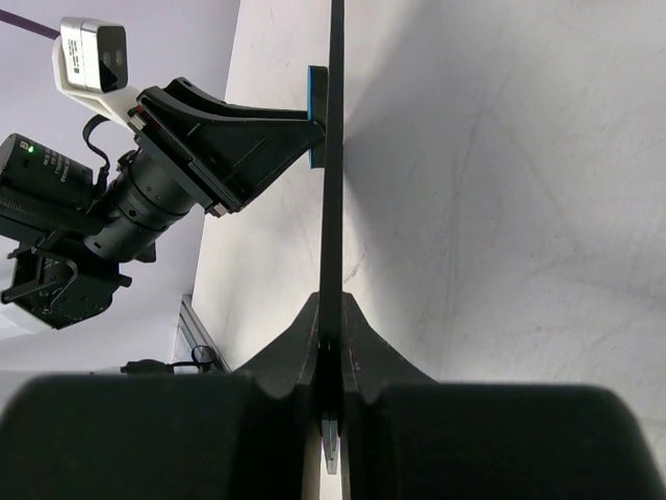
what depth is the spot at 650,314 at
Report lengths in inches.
7.4 inches
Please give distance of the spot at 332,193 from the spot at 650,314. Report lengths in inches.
6.7 inches
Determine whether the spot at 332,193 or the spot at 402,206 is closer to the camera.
The spot at 332,193
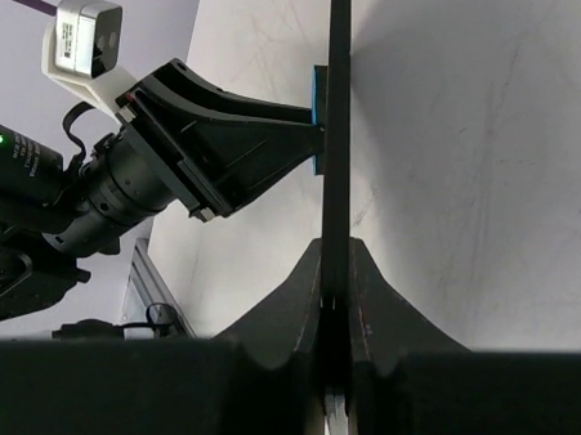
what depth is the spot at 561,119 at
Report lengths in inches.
9.5 inches
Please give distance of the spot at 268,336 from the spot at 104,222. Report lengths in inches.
11.8 inches
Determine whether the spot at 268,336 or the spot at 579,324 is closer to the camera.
The spot at 268,336
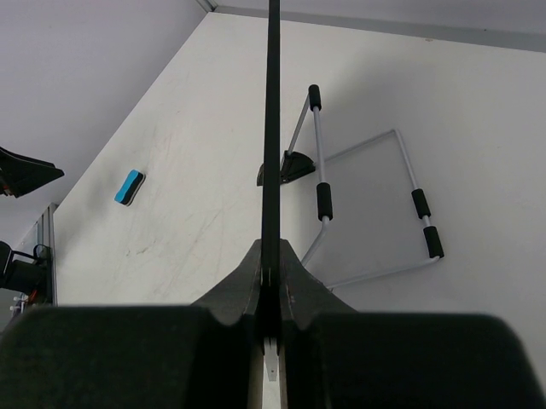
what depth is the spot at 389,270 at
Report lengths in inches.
11.4 inches
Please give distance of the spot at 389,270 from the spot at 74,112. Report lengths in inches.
36.2 inches
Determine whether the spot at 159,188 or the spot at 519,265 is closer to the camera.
The spot at 519,265
